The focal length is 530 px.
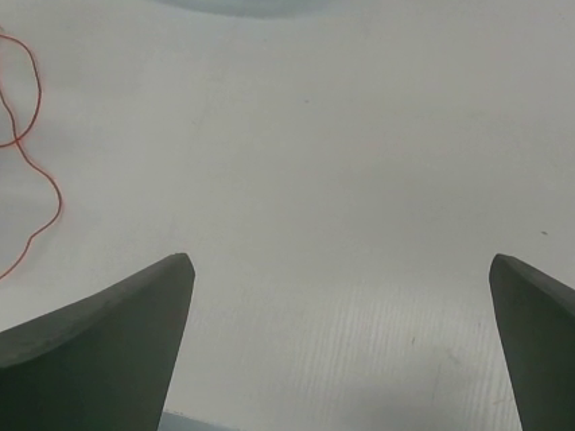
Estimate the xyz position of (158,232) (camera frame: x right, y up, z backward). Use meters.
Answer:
(-0.103, -0.013, -0.434)

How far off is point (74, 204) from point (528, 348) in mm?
417

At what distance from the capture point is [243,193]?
426 mm

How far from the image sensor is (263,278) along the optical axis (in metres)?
0.401

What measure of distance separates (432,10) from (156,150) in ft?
0.863

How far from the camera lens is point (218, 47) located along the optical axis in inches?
18.59

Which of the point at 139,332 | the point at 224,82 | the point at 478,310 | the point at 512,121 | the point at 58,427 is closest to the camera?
the point at 58,427

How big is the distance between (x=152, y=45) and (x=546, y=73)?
1.123ft

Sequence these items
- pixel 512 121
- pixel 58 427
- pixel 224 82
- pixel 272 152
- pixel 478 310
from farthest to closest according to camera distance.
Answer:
pixel 224 82
pixel 272 152
pixel 512 121
pixel 478 310
pixel 58 427

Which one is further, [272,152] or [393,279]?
[272,152]

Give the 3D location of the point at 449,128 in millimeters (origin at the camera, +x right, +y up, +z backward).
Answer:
(126, 68, -399)

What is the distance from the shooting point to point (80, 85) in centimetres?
49.5

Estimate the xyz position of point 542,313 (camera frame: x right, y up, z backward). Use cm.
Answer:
(5.4, -2.1, -10.6)

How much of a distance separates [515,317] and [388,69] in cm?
33.8

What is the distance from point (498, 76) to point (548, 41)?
0.051 metres

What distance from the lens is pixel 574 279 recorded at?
0.346 m

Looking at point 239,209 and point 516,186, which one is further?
point 239,209

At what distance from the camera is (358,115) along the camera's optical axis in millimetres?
421

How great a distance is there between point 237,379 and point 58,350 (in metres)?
0.314

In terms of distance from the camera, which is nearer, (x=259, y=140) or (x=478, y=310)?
(x=478, y=310)

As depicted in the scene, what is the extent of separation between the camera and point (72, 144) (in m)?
0.478

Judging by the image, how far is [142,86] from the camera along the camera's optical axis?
47.9 cm

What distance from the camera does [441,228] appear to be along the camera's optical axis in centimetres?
37.9
